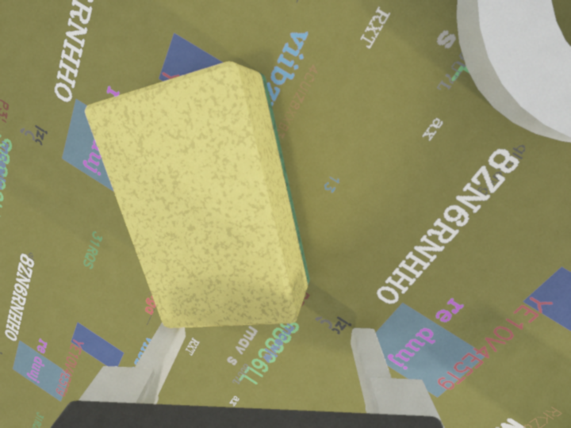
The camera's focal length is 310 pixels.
Which is closest to the camera between the point at (235, 387) and the point at (314, 4)?
Options: the point at (314, 4) | the point at (235, 387)
Answer: the point at (314, 4)
Which is closest to the camera between the point at (90, 29) and the sponge at (206, 196)?
Options: the sponge at (206, 196) | the point at (90, 29)
Answer: the sponge at (206, 196)
Which is closest to the camera between the point at (224, 371) and the point at (203, 5)?
Options: the point at (203, 5) | the point at (224, 371)
Answer: the point at (203, 5)
Given 33 centimetres, is the point at (308, 16) nearer the camera than that?
Options: Yes | No
Answer: Yes
What's the depth to the point at (388, 53)?
Options: 13 centimetres | 25 centimetres
Answer: 13 centimetres
